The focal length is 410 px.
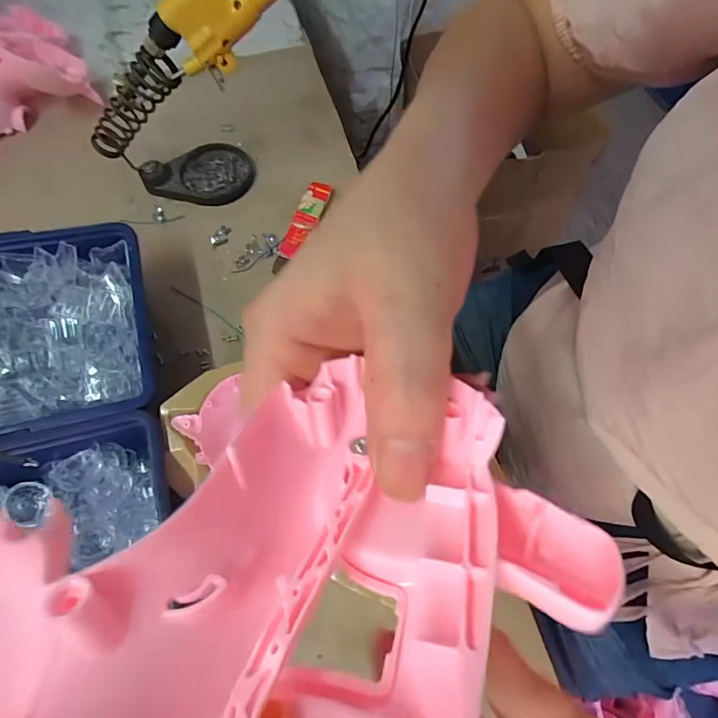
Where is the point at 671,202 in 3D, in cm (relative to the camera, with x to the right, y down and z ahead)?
(14.0, -7.0, 18.6)

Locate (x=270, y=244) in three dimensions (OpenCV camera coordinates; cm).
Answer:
(-7.6, -9.7, 35.4)

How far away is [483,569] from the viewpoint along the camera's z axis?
82mm

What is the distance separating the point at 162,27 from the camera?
0.885ft

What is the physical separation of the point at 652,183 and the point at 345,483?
20.7cm

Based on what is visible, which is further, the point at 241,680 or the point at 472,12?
the point at 472,12

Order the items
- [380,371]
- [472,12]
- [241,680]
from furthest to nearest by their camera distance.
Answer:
[472,12] > [380,371] > [241,680]

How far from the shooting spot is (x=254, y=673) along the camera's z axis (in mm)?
70

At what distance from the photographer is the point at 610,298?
8.96 inches

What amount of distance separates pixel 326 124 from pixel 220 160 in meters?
0.113

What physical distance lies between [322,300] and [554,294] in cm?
27.4

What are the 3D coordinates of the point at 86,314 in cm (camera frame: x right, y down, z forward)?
(-18.5, -3.0, 28.2)

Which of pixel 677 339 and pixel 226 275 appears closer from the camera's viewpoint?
pixel 677 339

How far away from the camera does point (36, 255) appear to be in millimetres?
279

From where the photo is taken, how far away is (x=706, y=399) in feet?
0.596

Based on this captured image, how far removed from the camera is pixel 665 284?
19.0 centimetres

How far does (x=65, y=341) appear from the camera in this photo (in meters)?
0.278

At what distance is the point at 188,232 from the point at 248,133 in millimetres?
123

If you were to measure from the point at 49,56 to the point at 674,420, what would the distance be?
1.913 feet

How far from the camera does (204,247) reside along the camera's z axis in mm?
355

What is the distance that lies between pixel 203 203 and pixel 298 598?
0.368 m

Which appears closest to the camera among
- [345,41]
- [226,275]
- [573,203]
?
[226,275]

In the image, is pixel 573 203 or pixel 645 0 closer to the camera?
pixel 645 0
